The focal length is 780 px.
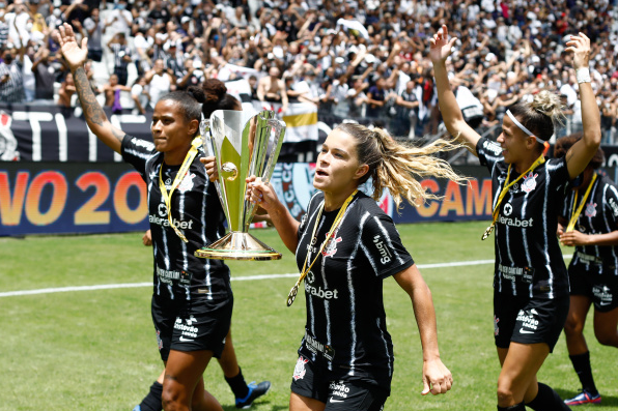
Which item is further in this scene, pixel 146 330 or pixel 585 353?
pixel 146 330

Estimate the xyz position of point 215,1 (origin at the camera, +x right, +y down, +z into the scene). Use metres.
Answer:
(-2.78, -6.06, 23.15)

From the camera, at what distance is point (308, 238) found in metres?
4.06

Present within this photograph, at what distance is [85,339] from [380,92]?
45.6ft

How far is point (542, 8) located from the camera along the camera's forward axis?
111 feet

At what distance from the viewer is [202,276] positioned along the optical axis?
4.89m

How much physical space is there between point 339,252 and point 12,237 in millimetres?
11686

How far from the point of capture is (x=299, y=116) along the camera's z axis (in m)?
17.4

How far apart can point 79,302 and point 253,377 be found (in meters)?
3.58

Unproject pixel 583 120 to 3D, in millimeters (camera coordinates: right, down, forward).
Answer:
(1692, -524, 4823)

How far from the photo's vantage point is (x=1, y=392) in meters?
6.37

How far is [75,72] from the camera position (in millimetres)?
5388

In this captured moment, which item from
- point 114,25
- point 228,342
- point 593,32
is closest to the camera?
point 228,342

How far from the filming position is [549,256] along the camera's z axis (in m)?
5.01

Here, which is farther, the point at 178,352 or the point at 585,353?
the point at 585,353

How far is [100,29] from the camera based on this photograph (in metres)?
19.0

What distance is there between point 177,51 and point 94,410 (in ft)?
44.5

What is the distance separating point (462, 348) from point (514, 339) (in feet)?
11.2

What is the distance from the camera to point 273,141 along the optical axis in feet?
12.9

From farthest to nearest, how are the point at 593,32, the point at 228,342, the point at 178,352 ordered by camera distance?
the point at 593,32, the point at 228,342, the point at 178,352

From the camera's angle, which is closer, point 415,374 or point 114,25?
point 415,374

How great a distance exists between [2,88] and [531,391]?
12762 mm

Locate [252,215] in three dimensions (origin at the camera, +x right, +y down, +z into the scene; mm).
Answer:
(-295, 54, 4073)
